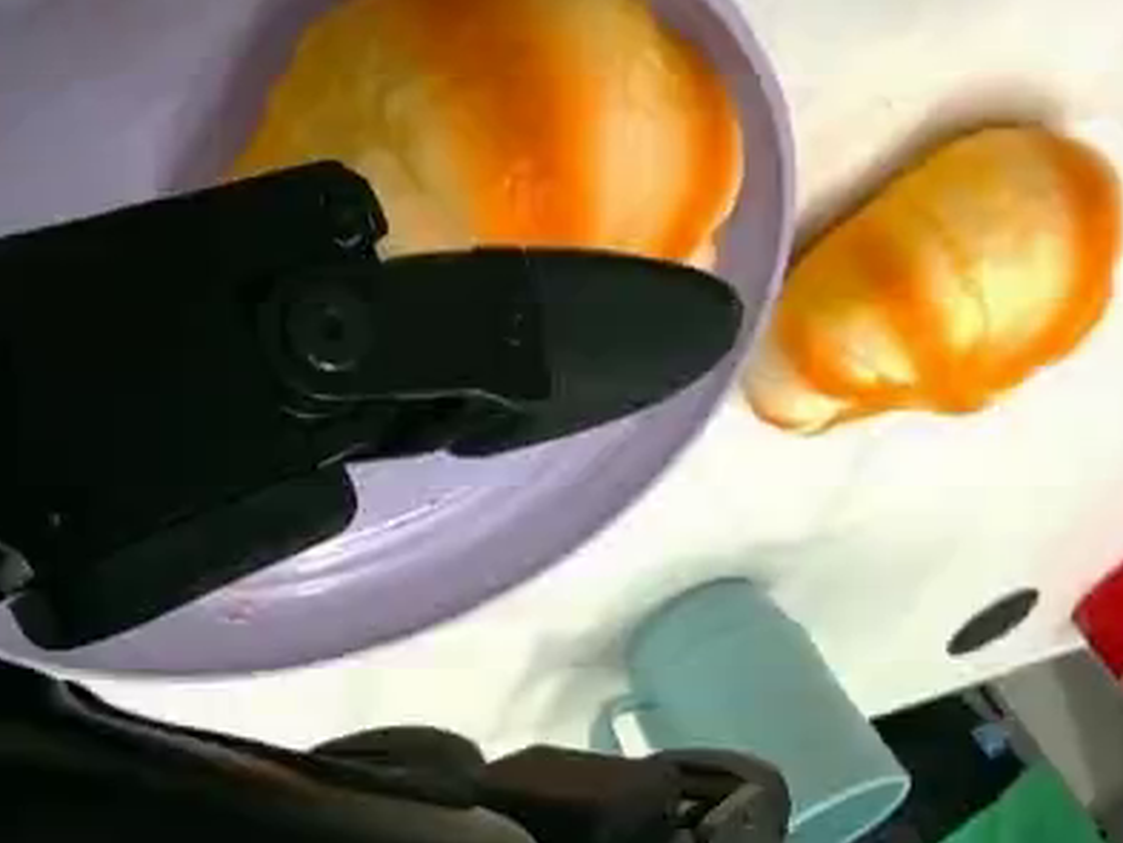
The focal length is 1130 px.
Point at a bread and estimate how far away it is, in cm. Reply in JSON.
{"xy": [504, 95], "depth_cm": 17.1}
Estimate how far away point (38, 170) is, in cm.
18.5
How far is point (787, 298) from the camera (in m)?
0.288
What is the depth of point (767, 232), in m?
0.242
